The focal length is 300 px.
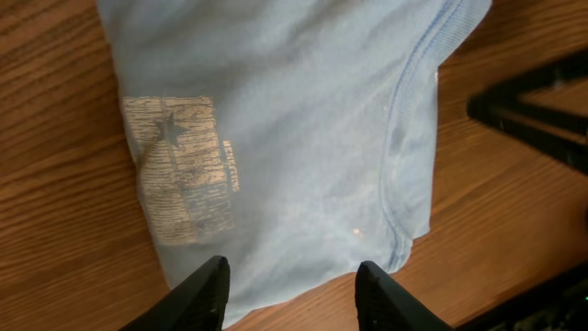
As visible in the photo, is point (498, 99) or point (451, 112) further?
point (451, 112)

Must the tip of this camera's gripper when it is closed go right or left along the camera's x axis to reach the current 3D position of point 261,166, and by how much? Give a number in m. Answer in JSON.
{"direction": "left", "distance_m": 0.020}

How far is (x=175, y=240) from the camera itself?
0.596 feet

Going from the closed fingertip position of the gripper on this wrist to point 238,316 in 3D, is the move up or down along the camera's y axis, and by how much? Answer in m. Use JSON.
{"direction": "down", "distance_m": 0.074}

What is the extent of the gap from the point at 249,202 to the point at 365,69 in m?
0.11

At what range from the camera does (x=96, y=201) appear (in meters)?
0.21

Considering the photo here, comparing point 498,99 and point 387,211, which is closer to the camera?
point 498,99

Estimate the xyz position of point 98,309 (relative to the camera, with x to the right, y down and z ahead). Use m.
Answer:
(-0.158, 0.115, 0.237)

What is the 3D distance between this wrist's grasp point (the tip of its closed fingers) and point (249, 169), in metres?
0.10

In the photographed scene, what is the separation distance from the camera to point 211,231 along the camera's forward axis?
0.19 meters

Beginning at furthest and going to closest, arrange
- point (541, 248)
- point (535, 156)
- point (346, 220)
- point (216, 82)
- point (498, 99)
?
point (541, 248) > point (535, 156) > point (346, 220) > point (498, 99) > point (216, 82)

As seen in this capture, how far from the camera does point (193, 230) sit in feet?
0.60

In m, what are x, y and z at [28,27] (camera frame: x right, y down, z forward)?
(-0.148, -0.077, 0.164)

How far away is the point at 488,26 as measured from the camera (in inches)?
9.38

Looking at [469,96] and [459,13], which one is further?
[469,96]

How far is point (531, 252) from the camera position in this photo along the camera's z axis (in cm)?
36.3

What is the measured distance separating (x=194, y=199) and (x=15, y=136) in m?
0.12

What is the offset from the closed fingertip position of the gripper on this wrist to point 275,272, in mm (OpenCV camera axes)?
(-14, 45, 125)

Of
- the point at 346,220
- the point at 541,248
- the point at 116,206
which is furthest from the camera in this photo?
the point at 541,248

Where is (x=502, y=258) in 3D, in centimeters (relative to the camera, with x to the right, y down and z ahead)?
(24.7, 11.1, 35.3)

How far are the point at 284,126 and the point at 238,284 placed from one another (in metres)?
0.11

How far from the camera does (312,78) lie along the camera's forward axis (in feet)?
0.59

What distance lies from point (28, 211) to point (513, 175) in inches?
16.54

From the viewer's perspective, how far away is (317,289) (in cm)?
29.1

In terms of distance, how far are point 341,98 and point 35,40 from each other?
18.1cm

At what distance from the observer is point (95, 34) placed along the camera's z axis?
17.3 cm

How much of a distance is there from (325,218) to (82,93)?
0.600 ft
